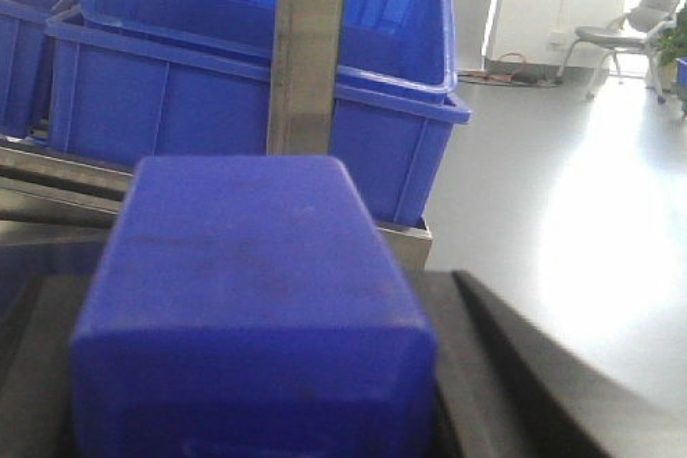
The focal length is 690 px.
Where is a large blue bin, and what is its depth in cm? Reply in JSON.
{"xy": [253, 349], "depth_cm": 7.2}
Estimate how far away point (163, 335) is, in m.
0.072
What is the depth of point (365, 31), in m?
1.033
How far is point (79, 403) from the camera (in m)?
0.074
